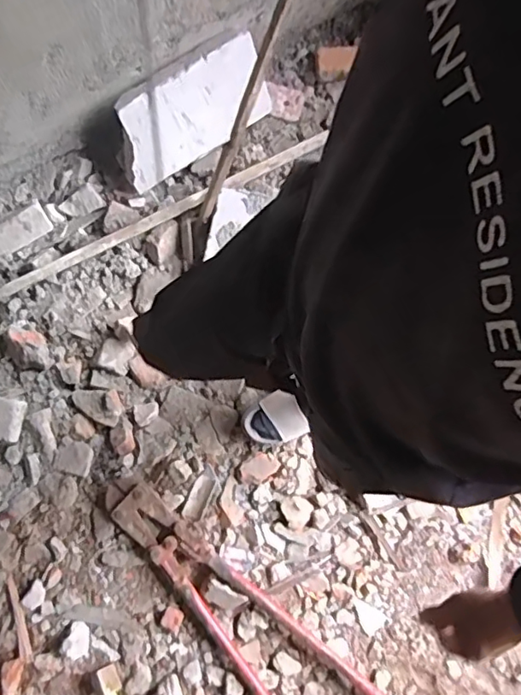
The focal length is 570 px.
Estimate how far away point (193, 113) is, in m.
1.291
